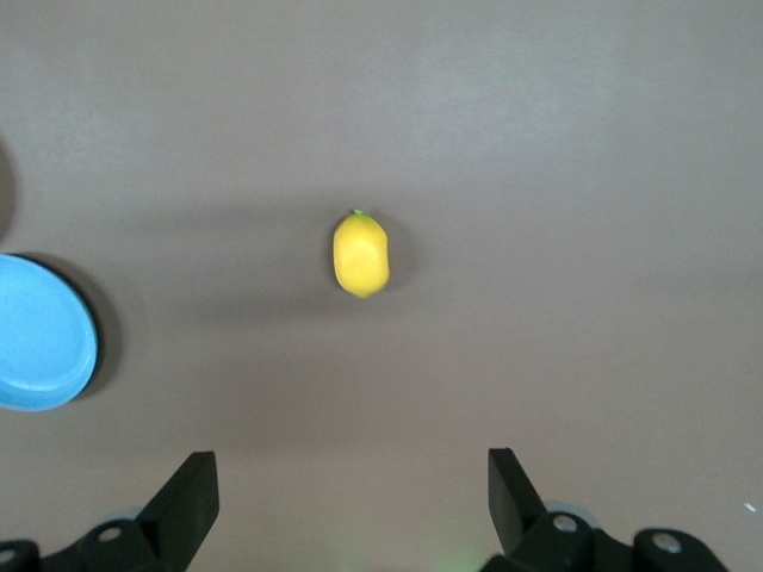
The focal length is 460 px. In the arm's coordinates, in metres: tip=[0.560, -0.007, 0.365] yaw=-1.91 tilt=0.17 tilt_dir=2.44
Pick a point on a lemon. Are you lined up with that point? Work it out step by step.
Lemon: at (361, 261)
Where the gripper would land: (389, 258)
Gap right in the image ≈ -0.028 m
Gap up in the image ≈ 0.000 m
Image right, in the arm's axes = (cos(yaw), sin(yaw)) = (cos(-1.91), sin(-1.91)) = (-0.333, -0.943)
Image up, in the arm's axes = (-sin(yaw), cos(yaw)) = (0.943, -0.333)
Move = gap right · image right + gap up · image up = -0.028 · (-0.333, -0.943) + 0.000 · (0.943, -0.333) = (0.009, 0.026) m
Goal = tip + move = (0.560, -0.007) + (0.009, 0.026) = (0.569, 0.019) m
Length of the move = √(0.009² + 0.026²) = 0.028 m
Lined up (within 0.02 m)? 0.028 ≥ 0.02, so no
